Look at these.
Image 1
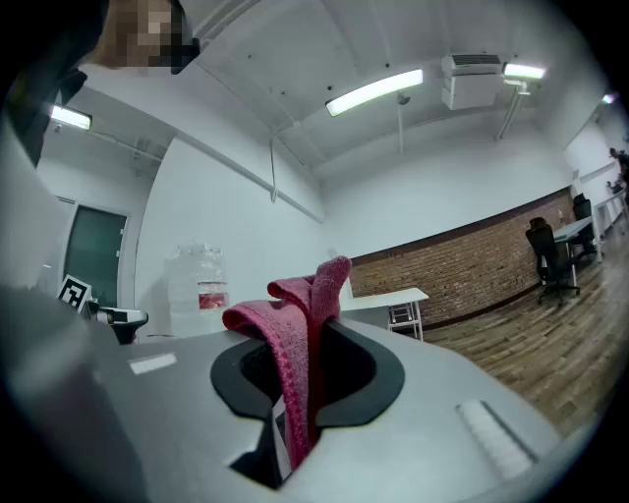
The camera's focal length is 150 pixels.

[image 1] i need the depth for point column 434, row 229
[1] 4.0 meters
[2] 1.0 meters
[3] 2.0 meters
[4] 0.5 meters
3
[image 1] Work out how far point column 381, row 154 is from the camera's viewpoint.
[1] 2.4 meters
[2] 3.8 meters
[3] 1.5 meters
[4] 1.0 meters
1
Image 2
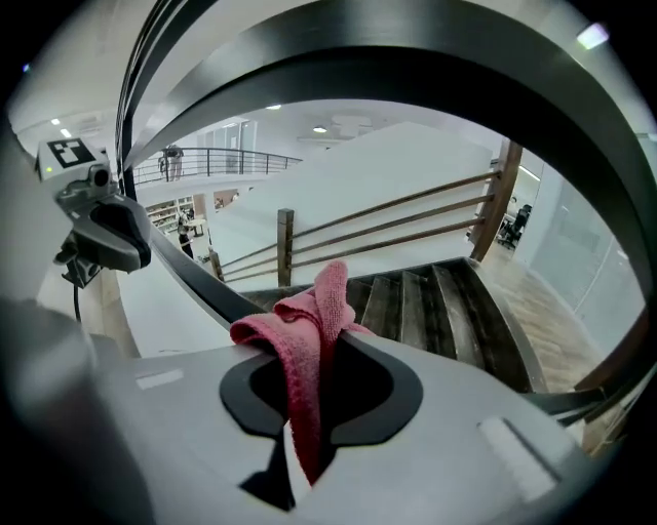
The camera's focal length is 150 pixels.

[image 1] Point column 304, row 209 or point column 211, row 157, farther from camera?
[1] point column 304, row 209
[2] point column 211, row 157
1
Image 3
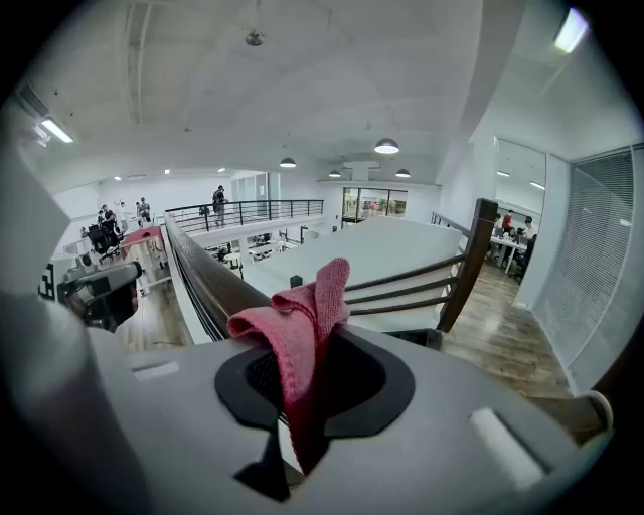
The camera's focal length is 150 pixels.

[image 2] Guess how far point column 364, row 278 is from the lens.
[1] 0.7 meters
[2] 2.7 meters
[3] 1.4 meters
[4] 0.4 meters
3
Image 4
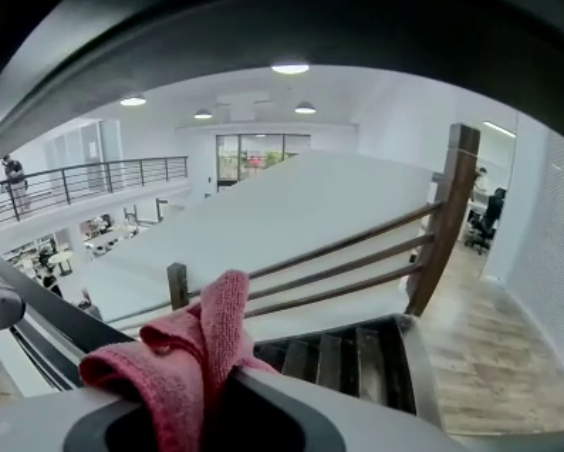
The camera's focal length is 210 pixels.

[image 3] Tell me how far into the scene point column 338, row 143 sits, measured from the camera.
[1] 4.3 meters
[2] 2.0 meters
1
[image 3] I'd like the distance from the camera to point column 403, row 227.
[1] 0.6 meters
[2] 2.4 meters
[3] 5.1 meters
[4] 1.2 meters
4
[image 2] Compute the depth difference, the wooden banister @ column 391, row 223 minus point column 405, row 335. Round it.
0.5 meters
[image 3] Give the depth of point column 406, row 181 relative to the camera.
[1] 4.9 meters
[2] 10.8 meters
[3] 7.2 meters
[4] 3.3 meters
1
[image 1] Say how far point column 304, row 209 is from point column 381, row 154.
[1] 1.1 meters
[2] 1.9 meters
2
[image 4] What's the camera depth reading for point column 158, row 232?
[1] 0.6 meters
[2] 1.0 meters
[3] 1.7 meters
3
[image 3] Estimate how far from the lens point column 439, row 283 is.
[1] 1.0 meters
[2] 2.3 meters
1
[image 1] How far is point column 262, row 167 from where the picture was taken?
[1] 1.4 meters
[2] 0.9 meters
1
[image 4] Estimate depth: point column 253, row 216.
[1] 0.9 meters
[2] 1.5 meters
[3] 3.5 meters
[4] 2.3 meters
2
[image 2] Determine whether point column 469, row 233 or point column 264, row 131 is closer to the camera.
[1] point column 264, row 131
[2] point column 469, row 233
2
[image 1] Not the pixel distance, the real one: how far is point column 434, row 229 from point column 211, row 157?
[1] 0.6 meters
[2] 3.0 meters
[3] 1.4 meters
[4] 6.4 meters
2
